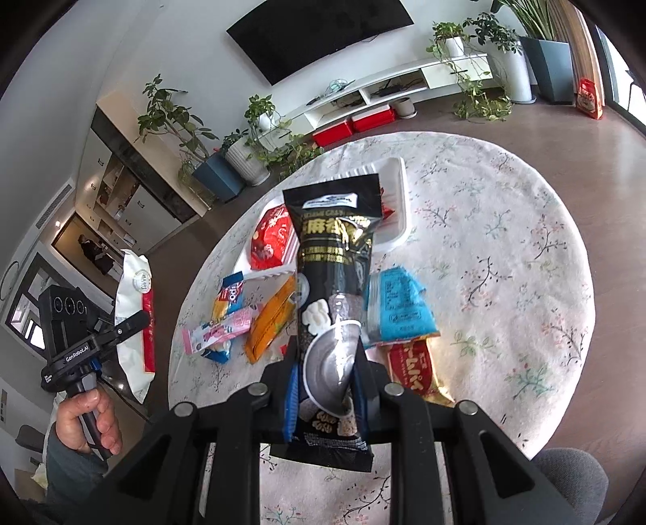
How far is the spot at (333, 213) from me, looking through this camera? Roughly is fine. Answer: About 4 in
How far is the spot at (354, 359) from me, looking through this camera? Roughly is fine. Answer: About 4 in
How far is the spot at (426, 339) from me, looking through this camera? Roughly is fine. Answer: About 7 in
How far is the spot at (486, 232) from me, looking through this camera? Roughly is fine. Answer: About 9 in
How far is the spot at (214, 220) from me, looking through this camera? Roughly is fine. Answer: About 97 in
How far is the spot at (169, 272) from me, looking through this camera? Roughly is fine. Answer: About 96 in
